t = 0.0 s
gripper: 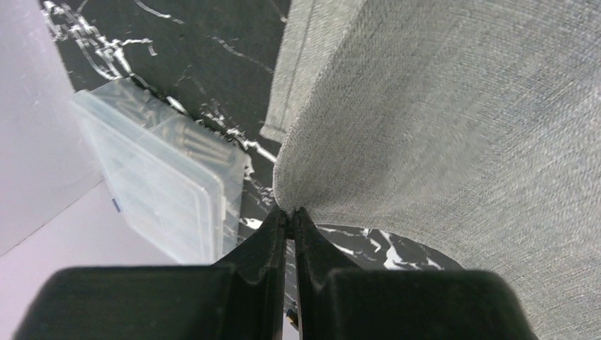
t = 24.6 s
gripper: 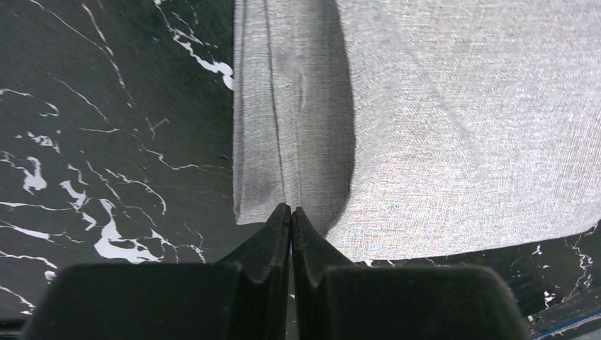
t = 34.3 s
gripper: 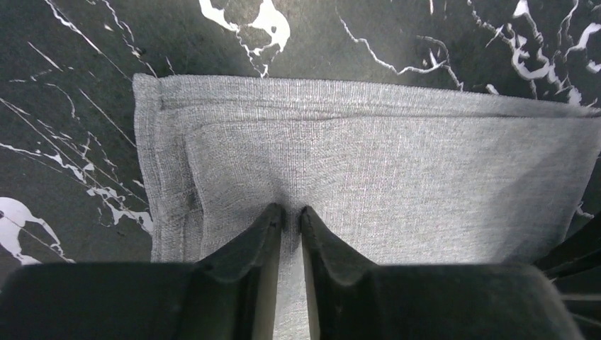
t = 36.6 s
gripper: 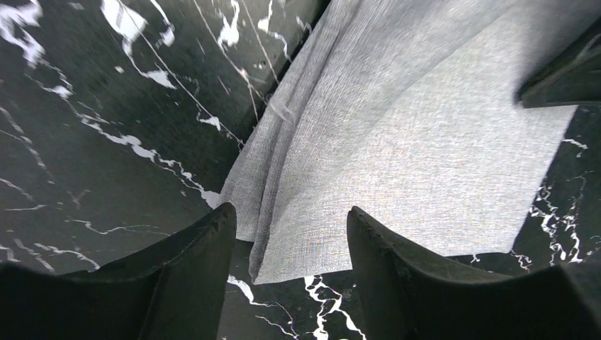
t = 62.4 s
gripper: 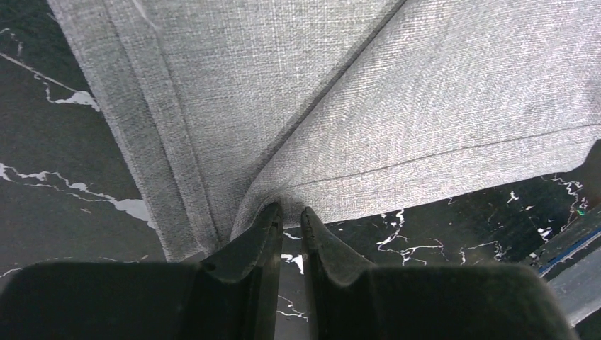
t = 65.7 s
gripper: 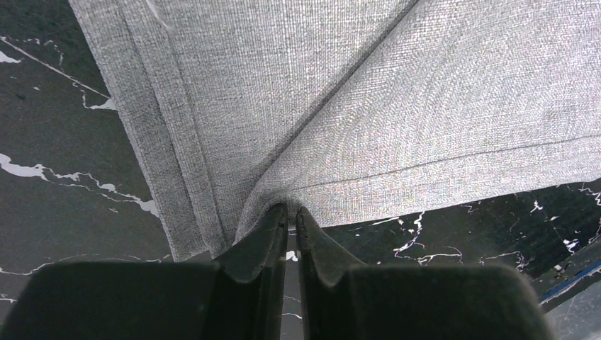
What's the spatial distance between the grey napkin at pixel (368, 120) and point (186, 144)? about 73mm
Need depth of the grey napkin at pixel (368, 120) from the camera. about 127mm
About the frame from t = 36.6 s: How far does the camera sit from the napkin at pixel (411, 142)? about 206mm
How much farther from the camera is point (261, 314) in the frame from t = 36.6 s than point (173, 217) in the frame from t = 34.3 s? 101mm
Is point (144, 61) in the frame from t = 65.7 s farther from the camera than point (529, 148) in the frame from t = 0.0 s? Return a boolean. false
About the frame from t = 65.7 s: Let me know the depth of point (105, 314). about 30mm
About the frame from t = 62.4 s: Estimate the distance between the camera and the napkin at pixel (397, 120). about 134mm
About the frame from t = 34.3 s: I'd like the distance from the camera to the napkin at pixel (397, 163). about 162mm
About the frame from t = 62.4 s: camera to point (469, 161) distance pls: about 158mm
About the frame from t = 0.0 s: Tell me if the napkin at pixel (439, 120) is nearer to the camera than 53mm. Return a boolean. false
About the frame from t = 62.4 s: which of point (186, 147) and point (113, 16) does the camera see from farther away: point (186, 147)
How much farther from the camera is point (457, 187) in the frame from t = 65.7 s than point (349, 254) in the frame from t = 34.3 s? 69mm
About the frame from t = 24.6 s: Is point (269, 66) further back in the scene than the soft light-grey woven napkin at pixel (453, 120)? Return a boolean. false
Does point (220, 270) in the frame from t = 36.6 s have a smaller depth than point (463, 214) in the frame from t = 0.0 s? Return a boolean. true
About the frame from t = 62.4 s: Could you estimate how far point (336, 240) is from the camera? about 99mm
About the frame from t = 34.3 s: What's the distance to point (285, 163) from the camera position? about 145mm
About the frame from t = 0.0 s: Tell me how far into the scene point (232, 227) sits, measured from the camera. about 284mm
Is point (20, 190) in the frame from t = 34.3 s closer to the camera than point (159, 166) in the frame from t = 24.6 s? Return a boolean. true
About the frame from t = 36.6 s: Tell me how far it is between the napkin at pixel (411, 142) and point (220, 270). about 150mm
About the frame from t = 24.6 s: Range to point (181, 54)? about 131mm
